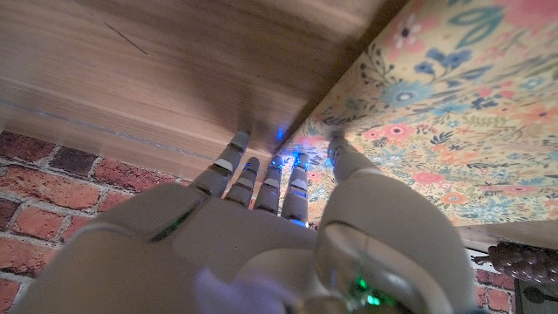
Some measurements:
Give me the range from the camera to the paper near [453, 113]. [inches]
Answer: 3.2in
What depth does the camera see pixel [317, 120] at? [inches]
Answer: 4.1in
what's the real distance pixel [337, 71] to the paper near [453, 113]
[inches]
Answer: 2.0in
What's the z-distance of pixel [483, 285] from the camera? [inches]
Answer: 25.0in
